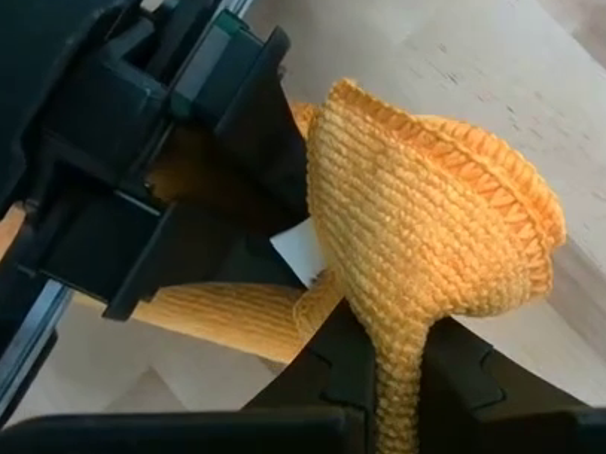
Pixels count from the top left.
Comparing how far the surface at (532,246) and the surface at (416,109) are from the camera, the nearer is the surface at (532,246).
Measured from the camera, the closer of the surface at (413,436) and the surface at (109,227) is the surface at (413,436).
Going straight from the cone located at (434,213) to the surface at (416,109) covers 3.4 inches.
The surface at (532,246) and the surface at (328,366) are 1.8 inches apart.
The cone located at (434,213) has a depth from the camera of 3.2 inches.
